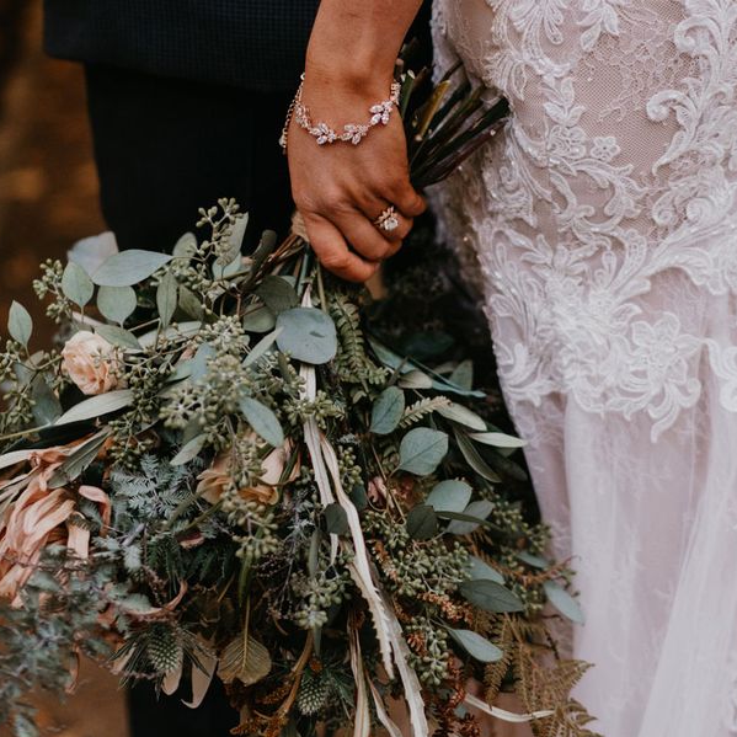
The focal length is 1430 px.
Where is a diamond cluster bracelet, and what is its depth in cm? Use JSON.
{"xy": [347, 129], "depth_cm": 83.8}
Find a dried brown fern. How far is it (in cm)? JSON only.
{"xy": [561, 711], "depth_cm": 84.0}
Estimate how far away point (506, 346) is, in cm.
91.5
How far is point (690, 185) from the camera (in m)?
0.840
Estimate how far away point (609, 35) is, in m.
0.813
